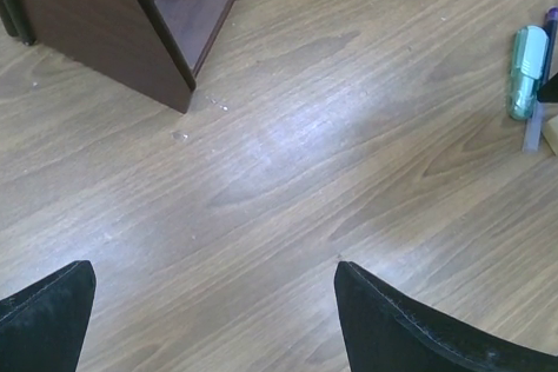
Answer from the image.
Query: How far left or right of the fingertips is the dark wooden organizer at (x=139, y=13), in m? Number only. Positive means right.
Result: -0.042
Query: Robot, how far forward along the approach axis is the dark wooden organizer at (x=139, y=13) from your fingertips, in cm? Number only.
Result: 15.0
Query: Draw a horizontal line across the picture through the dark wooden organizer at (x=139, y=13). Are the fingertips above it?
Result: no
